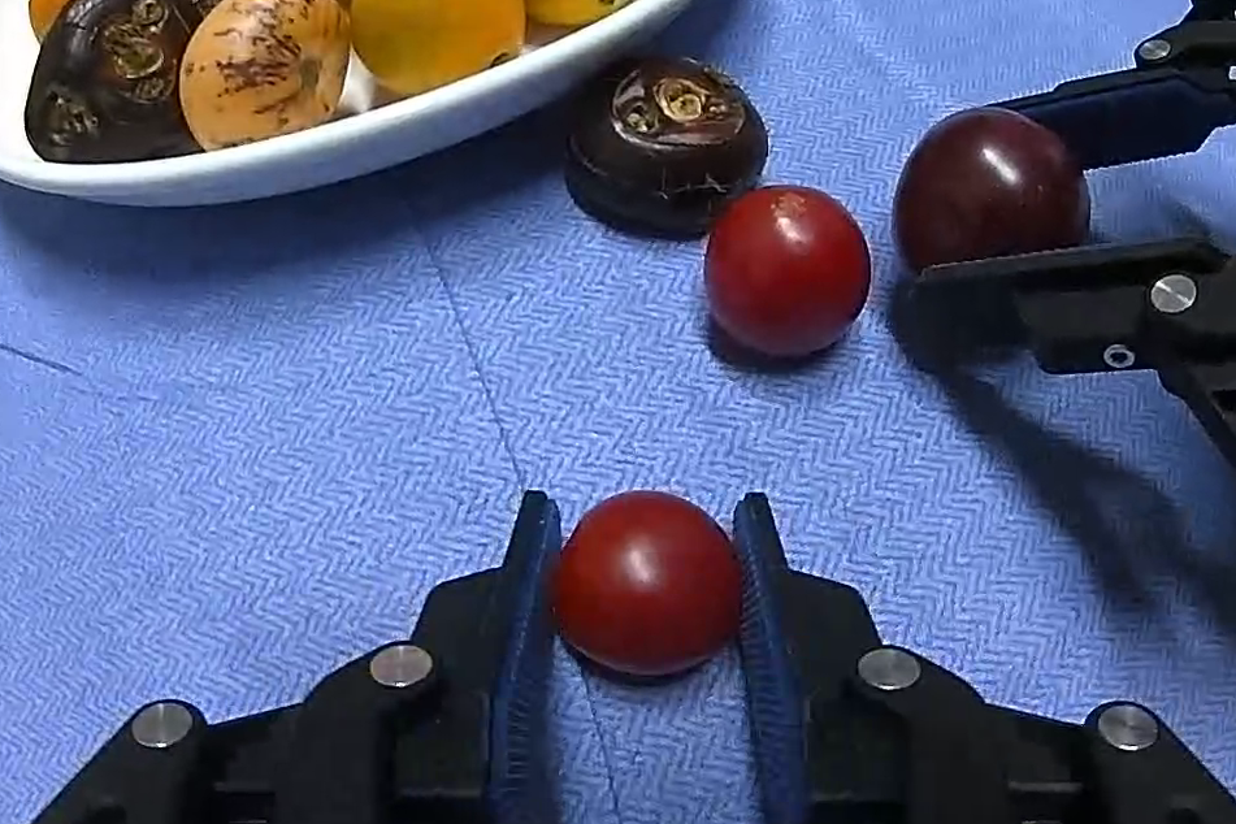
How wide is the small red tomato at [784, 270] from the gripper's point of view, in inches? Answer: roughly 1.1 in
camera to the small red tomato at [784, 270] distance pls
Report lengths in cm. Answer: About 13.1 cm.
